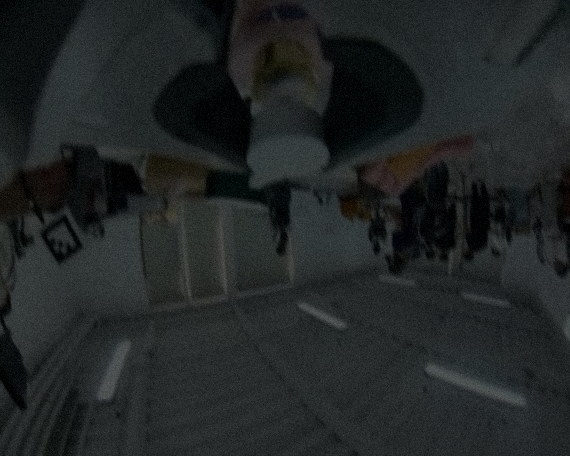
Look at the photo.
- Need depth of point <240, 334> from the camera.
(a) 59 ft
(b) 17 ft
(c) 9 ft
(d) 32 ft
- (c)
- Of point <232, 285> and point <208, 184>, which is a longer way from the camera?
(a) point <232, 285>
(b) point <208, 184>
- (a)
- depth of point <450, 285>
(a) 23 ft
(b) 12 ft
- (b)
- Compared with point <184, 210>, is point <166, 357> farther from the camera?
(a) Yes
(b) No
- (b)
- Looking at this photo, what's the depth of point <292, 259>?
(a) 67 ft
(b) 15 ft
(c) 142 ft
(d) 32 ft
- (b)
